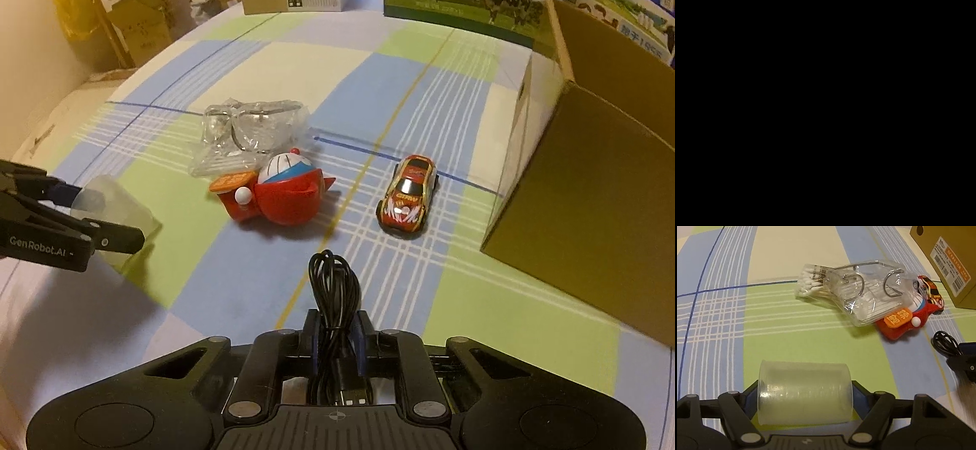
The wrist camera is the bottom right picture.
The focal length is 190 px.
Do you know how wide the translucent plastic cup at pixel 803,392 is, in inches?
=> Maybe 2.6 in.
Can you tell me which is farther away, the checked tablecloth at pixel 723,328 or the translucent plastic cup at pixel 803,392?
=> The checked tablecloth.
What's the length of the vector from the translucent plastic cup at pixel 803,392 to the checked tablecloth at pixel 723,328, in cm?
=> Looks like 12.2 cm.
